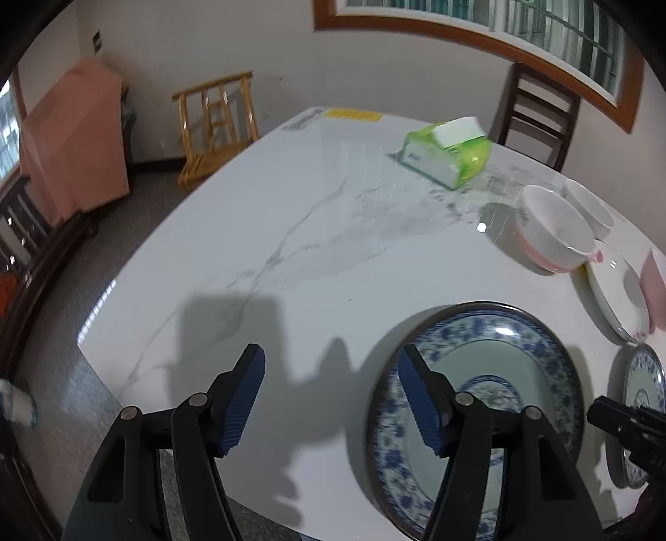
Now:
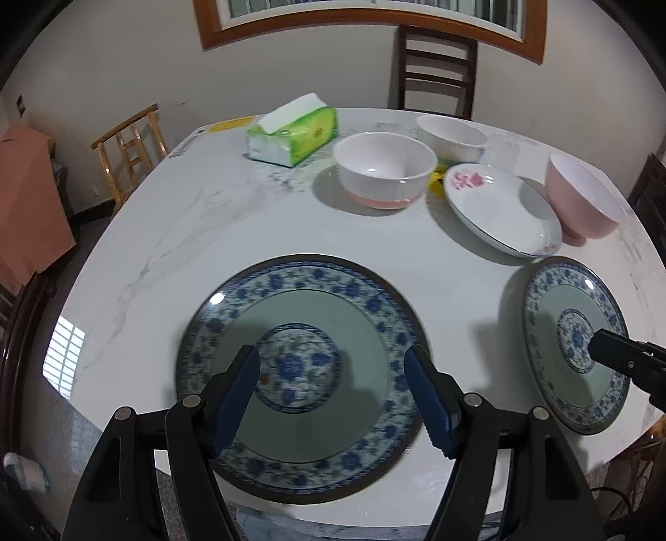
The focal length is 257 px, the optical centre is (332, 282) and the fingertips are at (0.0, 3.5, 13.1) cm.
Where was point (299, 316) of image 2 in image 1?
[494, 368]
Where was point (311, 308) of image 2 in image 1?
[504, 361]
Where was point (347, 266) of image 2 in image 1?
[539, 326]
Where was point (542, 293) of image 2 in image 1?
[632, 373]
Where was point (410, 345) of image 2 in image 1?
[571, 407]
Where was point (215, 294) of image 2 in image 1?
[418, 328]
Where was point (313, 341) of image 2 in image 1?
[506, 396]
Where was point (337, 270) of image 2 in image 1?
[531, 328]
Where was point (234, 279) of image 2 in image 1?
[439, 315]
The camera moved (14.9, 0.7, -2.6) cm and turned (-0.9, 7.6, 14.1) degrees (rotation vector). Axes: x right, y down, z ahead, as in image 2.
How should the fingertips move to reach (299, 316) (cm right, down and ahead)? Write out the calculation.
Match in image 1: (494, 368)
Lens distortion: too large to triangulate
Estimated depth ~ 21.1 cm
Right of the camera = (x - centre x) * depth / focal length = (299 - 332) * 21.1 / 257 = -2.7 cm
Down from the camera = (y - centre y) * depth / focal length = (316 - 282) * 21.1 / 257 = 2.8 cm
From the fingertips = (right, down, depth) - fingertips = (-2.7, 2.8, 21.1) - (0.0, 3.5, 13.1) = (-2.7, -0.7, 8.0) cm
If I closed now, would that point be between the fingertips? no
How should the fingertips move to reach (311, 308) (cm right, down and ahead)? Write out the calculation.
Match in image 1: (504, 361)
Lens distortion: too large to triangulate
Estimated depth ~ 21.4 cm
Right of the camera = (x - centre x) * depth / focal length = (311 - 332) * 21.4 / 257 = -1.7 cm
Down from the camera = (y - centre y) * depth / focal length = (308 - 282) * 21.4 / 257 = 2.2 cm
From the fingertips = (right, down, depth) - fingertips = (-1.7, 2.2, 21.4) - (0.0, 3.5, 13.1) = (-1.7, -1.3, 8.3) cm
If I closed now, would that point be between the fingertips? no
